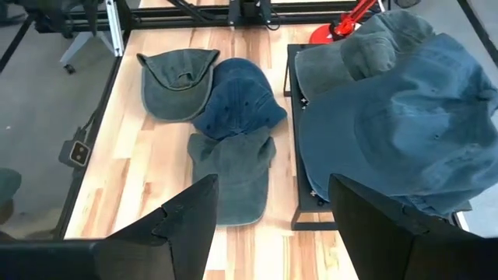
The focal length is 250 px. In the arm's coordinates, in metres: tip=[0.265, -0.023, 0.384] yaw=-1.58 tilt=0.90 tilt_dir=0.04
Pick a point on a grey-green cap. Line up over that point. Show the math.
Grey-green cap: at (229, 175)
Spot straight below the gripper: (272, 264)
Gap right in the image: about -0.074 m
Gap up in the image: about 0.143 m
Image right, in the arm's axes = (cos(yaw), sin(yaw)) = (cos(-1.58), sin(-1.58)) = (-0.009, -1.000)
Image up, in the arm's axes = (-sin(yaw), cos(yaw)) = (1.000, -0.009)
Move = gap right * image right + gap up * image up = -0.074 * (-0.009, -1.000) + 0.143 * (1.000, -0.009) = (0.144, 0.073) m
Target = tip + move = (0.265, -0.023) + (0.144, 0.073) = (0.409, 0.050) m
Length of the move = sqrt(0.144^2 + 0.073^2) = 0.161 m
Lined up to begin with (within 0.02 m)? 0.161 >= 0.02, so no
